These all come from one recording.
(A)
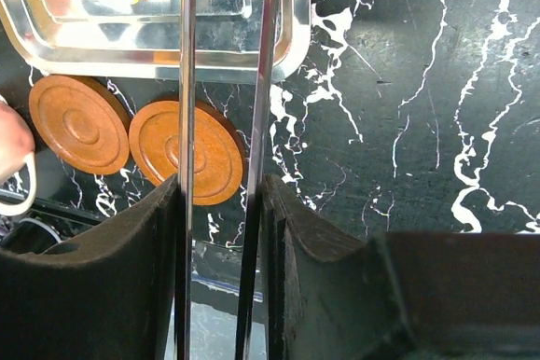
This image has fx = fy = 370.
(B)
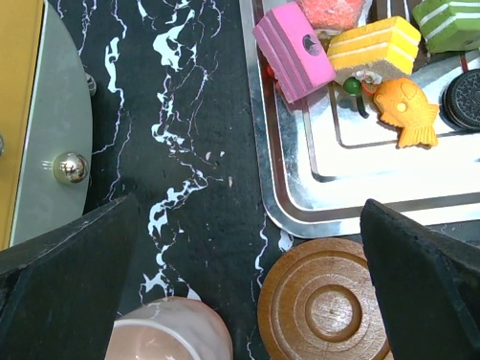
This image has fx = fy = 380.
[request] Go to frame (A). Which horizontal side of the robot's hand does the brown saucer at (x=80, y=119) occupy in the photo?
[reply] left
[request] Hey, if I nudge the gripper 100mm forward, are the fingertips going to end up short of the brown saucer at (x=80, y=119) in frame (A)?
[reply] Yes
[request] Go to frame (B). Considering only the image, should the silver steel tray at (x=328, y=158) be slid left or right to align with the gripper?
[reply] left
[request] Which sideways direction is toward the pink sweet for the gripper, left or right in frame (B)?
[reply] right
